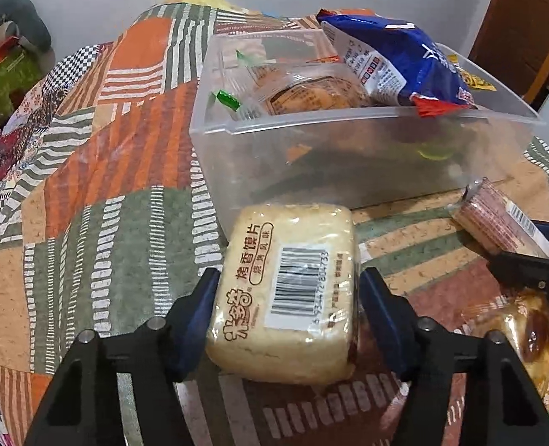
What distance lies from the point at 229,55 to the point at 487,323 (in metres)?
0.27

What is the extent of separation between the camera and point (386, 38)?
0.10 m

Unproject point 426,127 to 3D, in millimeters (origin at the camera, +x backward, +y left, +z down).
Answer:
(-104, -74, -46)

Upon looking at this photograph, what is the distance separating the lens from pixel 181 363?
0.224ft

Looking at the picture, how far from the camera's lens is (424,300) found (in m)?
0.11

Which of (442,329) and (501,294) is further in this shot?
(501,294)

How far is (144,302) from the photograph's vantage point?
0.13 meters

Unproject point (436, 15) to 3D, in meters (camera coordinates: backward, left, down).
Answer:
(-1.137, -1.153, -1.493)

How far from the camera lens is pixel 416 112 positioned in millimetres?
97

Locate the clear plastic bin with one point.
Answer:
(335, 170)

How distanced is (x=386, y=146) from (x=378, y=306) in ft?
0.24

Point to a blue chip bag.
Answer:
(398,64)

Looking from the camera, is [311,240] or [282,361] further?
[311,240]

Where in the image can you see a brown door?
(537, 5)

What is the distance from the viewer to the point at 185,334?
0.246 feet

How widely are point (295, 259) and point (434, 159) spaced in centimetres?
10.3

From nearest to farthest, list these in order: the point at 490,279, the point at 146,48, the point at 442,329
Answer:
the point at 442,329 → the point at 490,279 → the point at 146,48

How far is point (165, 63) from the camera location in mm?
378

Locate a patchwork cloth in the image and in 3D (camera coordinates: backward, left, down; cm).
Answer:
(94,170), at (-18.8, 16.2, -4.4)

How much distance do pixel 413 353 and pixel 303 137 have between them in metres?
0.09

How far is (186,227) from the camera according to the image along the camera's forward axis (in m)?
0.16
